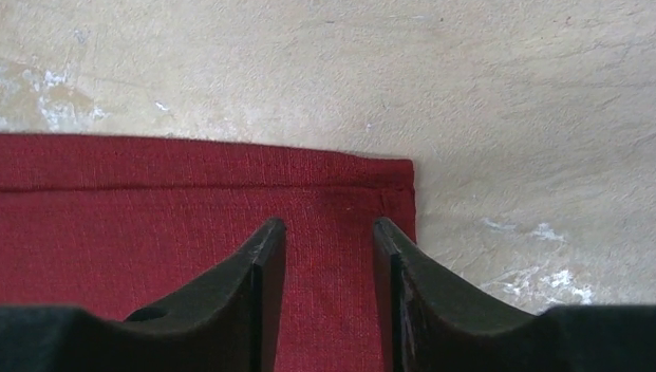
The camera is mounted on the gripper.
Does point x=125, y=335 or point x=573, y=207 sit farther from the camera?
point x=573, y=207

If you measured from the camera, would point x=313, y=267 or point x=258, y=295 be closer?
point x=258, y=295

How far does the camera sit from point x=479, y=5 in metres? Roughly is fine. Number only.
0.15

Estimate the camera's range to point x=654, y=146. Report lengths in metres. Roughly is fine. Number only.
0.14

